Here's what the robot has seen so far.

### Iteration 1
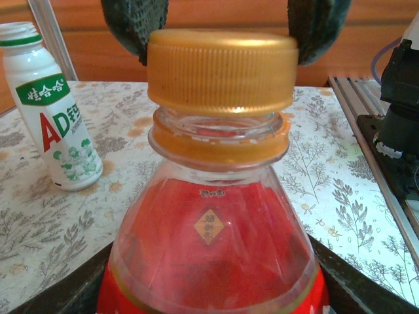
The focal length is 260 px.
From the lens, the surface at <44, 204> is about 13 in away.
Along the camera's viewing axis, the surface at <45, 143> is 12 in out.
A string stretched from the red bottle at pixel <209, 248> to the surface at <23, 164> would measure 18 in.
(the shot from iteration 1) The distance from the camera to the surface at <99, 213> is 12 in.
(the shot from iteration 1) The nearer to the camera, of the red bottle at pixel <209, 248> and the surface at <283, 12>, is the red bottle at pixel <209, 248>.

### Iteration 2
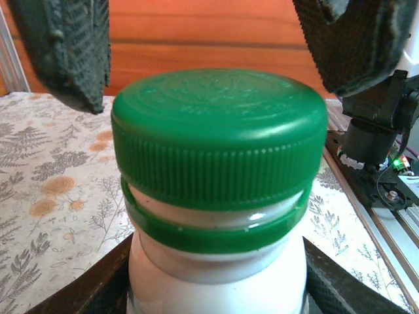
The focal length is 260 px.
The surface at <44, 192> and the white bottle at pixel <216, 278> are 14 in apart.
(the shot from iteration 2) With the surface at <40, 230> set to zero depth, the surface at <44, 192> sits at 2 in.
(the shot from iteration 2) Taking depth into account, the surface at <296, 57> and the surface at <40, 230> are 24 in apart.

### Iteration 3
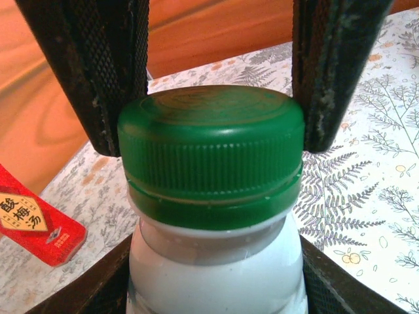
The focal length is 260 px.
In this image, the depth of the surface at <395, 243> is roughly 8 in.
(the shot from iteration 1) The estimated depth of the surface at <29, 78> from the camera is 10 in.
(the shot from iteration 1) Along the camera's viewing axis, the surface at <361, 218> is 11 in out.
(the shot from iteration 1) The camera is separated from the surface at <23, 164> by 16 in.
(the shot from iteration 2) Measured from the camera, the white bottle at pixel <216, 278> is 2 in away.
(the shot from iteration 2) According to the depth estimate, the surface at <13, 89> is 27 in from the camera.
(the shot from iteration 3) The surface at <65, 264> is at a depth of 14 in.
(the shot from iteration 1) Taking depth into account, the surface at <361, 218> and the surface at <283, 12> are 19 in apart.
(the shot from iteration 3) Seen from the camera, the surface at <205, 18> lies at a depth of 25 in.
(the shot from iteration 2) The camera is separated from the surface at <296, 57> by 24 in.
